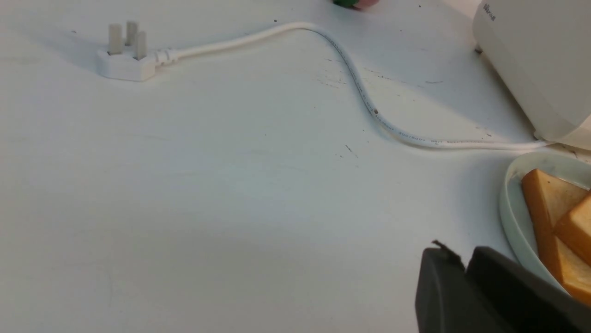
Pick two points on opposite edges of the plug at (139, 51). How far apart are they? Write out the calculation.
Real size ≈ 5.0 cm
Endpoints: (107, 47), (177, 57)
Size in the image = √((177 - 107)² + (57 - 47)²) = 71 px
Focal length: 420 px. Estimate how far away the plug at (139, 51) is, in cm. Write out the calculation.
Distance = focal length · real size / size in the image = 420 · 5.0 / 71 = 29.6 cm
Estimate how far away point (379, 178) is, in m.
0.308
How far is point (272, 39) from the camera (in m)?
0.397
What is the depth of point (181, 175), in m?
0.253
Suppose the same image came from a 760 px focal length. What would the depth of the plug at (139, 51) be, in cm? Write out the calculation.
Distance = focal length · real size / size in the image = 760 · 5.0 / 71 = 53.5 cm
